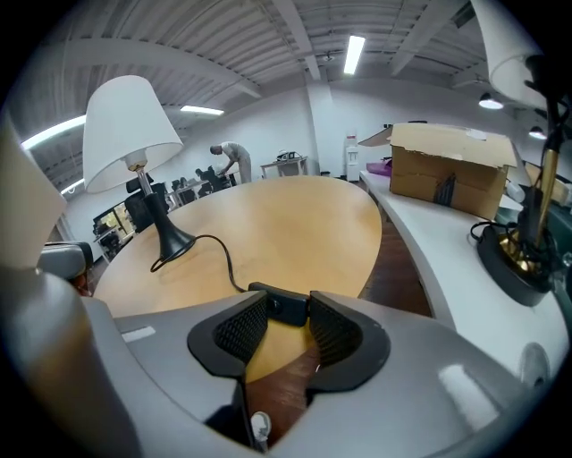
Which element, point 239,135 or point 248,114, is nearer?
point 248,114

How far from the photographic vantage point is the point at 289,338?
93 mm

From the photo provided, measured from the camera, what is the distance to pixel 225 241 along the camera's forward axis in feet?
0.833

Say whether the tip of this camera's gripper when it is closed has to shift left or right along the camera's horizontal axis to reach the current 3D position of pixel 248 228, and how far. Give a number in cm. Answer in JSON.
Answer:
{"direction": "left", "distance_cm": 7.7}

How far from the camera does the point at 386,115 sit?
230.1 centimetres

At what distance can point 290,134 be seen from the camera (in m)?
3.317

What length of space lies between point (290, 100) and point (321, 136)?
4.284ft

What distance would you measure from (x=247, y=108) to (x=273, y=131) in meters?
1.098

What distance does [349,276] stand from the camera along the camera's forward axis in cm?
13.6

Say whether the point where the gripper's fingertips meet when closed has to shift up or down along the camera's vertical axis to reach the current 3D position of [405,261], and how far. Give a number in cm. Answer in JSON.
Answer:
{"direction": "down", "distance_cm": 26.8}

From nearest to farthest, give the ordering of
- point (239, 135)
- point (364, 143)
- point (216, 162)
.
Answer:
point (364, 143)
point (239, 135)
point (216, 162)

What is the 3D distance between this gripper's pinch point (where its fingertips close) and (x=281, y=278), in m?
0.048

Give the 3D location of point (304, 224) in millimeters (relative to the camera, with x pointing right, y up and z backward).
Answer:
(32, 1, -258)

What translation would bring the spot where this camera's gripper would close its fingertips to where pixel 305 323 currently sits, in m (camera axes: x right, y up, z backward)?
(0.023, -0.038, 0.000)

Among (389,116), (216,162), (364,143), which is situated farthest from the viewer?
(216,162)

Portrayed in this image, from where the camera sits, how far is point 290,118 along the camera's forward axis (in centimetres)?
306.9

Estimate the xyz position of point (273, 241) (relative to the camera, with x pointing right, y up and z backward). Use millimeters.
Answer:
(-23, -29, -223)

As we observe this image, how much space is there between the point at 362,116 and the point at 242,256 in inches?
158.97

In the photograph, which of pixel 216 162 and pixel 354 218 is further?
pixel 216 162

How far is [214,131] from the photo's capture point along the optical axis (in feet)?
12.118

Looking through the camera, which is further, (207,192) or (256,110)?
(207,192)

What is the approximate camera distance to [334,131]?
287.3 cm

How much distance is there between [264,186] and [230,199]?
0.188m

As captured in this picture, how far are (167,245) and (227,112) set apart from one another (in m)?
4.955

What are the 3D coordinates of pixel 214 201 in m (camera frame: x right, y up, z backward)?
(-0.359, 0.114, -0.612)

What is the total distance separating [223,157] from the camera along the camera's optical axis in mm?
4139

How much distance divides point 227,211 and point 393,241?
1.483 meters
